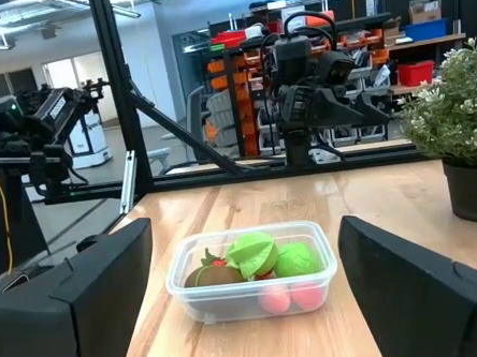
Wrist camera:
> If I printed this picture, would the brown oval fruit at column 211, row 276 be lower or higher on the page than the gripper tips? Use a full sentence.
The brown oval fruit at column 211, row 276 is lower in the picture.
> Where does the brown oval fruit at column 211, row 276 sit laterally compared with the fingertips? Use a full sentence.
Lining my fingers up with the brown oval fruit at column 211, row 276 takes a sideways move of 1.1 centimeters to the left.
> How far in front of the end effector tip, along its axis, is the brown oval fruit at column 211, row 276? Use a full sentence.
Measured along the approach axis, the fingertips are short of the brown oval fruit at column 211, row 276 by 20.0 centimeters.
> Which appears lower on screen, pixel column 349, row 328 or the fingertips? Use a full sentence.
Pixel column 349, row 328 is lower in the 2D image.
